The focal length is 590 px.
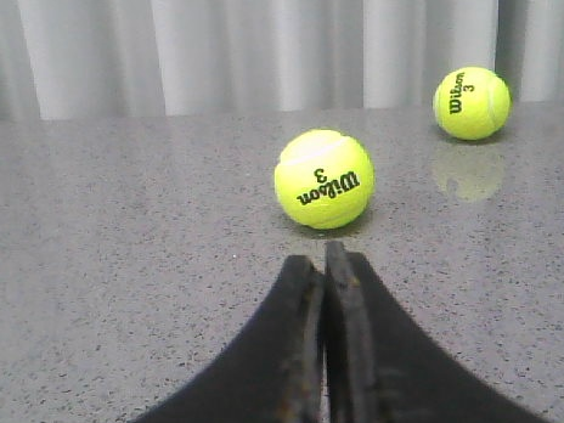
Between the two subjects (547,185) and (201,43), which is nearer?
(547,185)

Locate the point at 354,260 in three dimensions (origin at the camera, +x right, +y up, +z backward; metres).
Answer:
(0.014, -0.010, -0.116)

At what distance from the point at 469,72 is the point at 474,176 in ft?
0.364

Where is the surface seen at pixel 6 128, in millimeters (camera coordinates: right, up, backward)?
(-310, 95, -695)

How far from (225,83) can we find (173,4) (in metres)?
0.104

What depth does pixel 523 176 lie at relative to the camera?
0.465m

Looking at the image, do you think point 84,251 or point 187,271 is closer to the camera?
point 187,271

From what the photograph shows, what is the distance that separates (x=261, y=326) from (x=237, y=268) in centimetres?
28.9

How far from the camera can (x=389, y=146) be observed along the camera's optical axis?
1.801 ft

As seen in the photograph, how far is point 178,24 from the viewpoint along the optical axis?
0.641m

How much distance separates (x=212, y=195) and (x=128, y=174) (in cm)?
10.0

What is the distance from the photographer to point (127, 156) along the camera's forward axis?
0.580 metres

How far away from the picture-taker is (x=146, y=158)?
0.569 metres

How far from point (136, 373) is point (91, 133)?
16.08 inches

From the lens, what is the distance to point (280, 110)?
677mm

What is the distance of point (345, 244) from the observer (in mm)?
394

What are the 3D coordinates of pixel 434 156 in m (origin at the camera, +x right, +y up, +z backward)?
(0.135, 0.049, -0.518)

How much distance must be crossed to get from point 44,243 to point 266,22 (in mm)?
340

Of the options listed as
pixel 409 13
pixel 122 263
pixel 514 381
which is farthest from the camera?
pixel 409 13

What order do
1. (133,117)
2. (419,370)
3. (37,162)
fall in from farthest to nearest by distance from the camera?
(133,117) > (37,162) > (419,370)

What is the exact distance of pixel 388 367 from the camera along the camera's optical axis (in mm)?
78

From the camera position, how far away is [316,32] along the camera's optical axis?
25.35 inches
